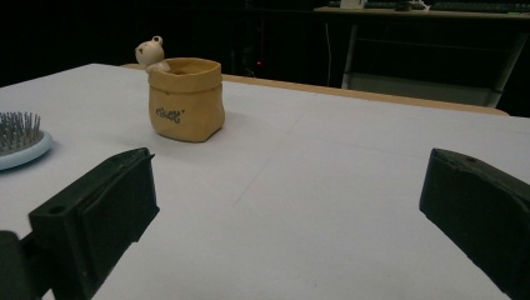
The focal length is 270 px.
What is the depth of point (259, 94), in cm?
44.1
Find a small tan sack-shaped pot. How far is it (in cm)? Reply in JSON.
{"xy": [186, 109], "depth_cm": 28.0}
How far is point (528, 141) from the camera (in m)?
0.309
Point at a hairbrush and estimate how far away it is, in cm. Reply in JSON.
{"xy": [24, 140], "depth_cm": 26.7}
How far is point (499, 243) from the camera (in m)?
0.065
